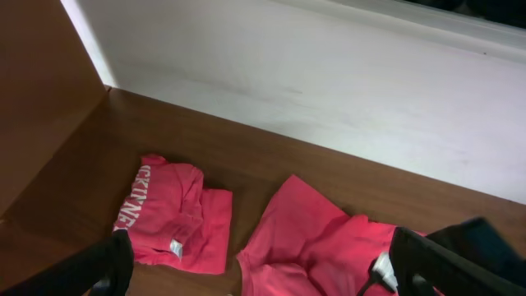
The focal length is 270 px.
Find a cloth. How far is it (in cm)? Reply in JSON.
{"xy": [174, 214], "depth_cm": 55.3}
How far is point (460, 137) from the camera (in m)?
0.599
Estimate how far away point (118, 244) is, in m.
0.087
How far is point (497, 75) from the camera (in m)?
0.467
